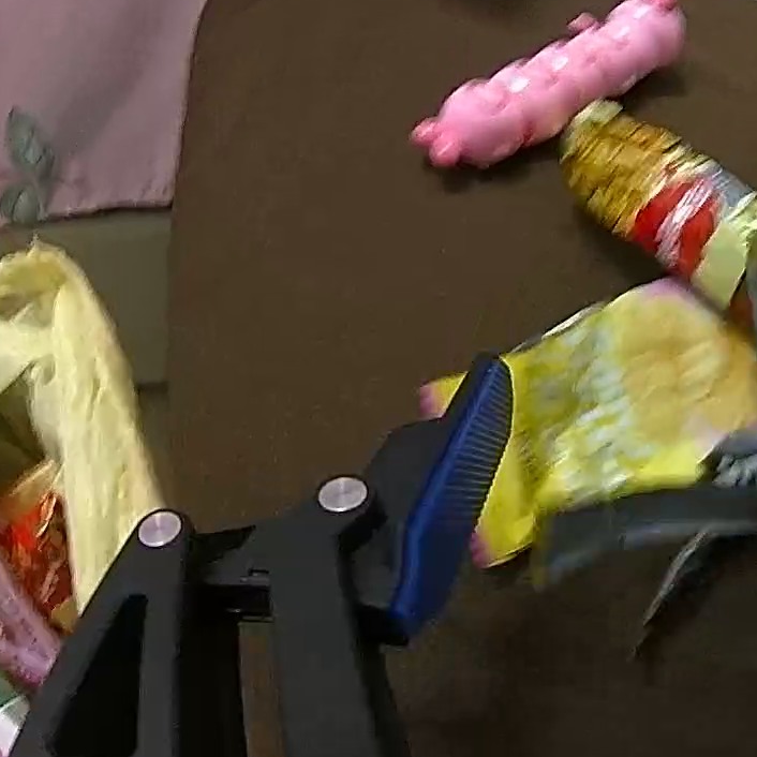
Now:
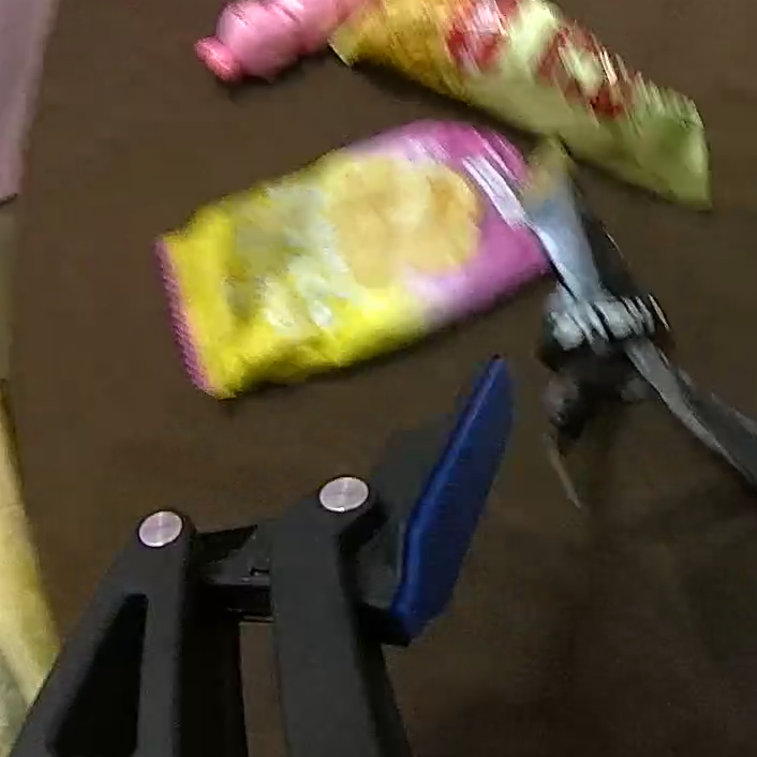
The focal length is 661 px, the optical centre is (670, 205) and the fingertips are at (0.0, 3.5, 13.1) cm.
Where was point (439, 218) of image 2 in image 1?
[729, 369]
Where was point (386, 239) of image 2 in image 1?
[678, 392]
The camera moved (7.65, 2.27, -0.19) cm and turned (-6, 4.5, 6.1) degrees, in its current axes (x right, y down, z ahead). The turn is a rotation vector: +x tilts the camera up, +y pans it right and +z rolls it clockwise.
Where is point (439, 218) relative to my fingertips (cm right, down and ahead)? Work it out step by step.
Same point in image 1: (729, 369)
Lens distortion: small
Without the rotation = (729, 369) rotated by (6, -4.5, -6.1) degrees = (689, 292)
Disparity in x = 689 − 439 = 250 px
Pixels from centre = 689 − 670 = 19 px
Depth = (focal length × move right − pixels from centre × move ahead) / disparity = (661 × 7.65 − 19 × (-0.19)) / 250 = (5056.65 − (-3.61)) / 250 = 5060.26 / 250 = 20.2 cm
Right of the camera ≈ -7.4 cm
Down from the camera ≈ 0.4 cm
From the fingertips = (right, down, depth) − fingertips = (-7.4, 0.4, 20.2) − (0.0, 3.5, 13.1) = (-7.4, -3.1, 7.1) cm
Would closing now pinch that exact spot? no
